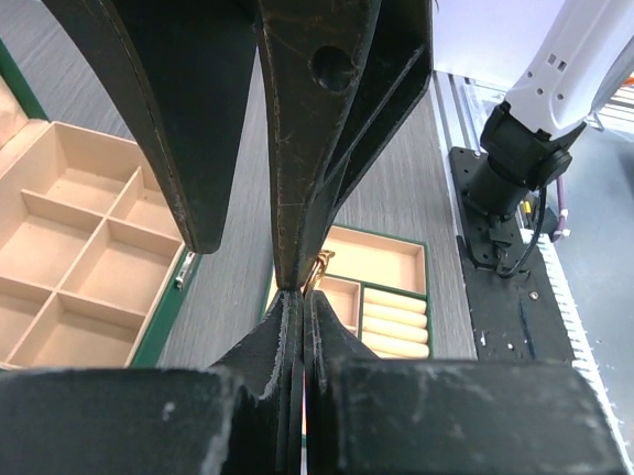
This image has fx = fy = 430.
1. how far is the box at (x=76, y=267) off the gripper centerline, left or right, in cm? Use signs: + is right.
-18.7
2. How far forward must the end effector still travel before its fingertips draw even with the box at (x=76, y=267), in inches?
5.1
